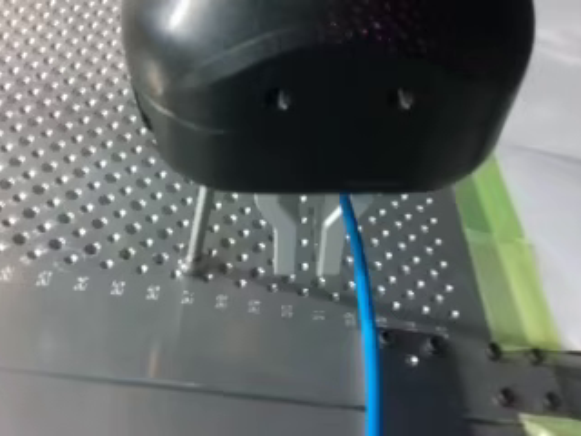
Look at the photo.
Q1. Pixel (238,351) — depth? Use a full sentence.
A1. The distance from the camera to pixel (238,351) is 303 millimetres.

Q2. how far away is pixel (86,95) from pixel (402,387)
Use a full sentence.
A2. Going straight from pixel (402,387) to pixel (86,95) covers 300 millimetres.

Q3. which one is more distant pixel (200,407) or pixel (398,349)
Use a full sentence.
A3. Of pixel (200,407) and pixel (398,349), the one farther from the camera is pixel (398,349).

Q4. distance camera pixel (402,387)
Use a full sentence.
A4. Pixel (402,387) has a depth from the camera of 310 millimetres.

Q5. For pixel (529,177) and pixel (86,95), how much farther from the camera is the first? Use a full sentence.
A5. Depth-wise, pixel (529,177) exceeds pixel (86,95) by 71 millimetres.

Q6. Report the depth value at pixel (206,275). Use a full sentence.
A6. In camera coordinates, pixel (206,275) has a depth of 330 millimetres.

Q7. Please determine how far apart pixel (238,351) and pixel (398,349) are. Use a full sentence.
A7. Pixel (398,349) lies at a distance from pixel (238,351) of about 95 millimetres.

